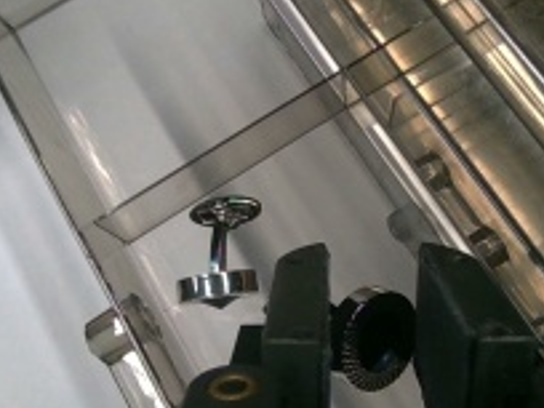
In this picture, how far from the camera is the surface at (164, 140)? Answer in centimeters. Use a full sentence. The z-distance from the camera to the surface at (164, 140) is 23.0 cm.
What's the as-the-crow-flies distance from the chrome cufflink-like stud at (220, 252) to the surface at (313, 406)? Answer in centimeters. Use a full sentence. The 3D distance between the chrome cufflink-like stud at (220, 252) and the surface at (313, 406) comes to 6.5 cm.
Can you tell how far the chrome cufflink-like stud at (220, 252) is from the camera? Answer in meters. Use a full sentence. The distance between the lens and the chrome cufflink-like stud at (220, 252) is 0.134 m.
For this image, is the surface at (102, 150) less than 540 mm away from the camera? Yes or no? Yes
